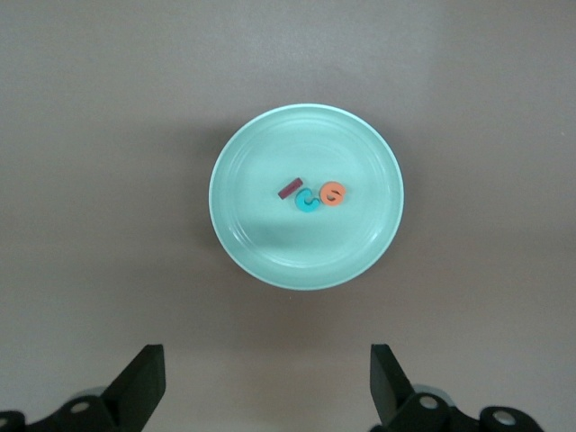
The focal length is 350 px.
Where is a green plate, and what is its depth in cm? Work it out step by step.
Pixel: (294, 249)
Endpoints: (209, 197), (402, 197)
Span in pixels = 402 − 209 = 193 px
Physical span ≈ 19.5 cm
Distance from the camera = focal length × physical span / span in pixels = 350 × 19.5 / 193 = 35.4 cm
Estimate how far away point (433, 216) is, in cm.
38.6
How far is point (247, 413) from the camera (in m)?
0.479
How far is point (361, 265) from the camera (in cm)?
38.2
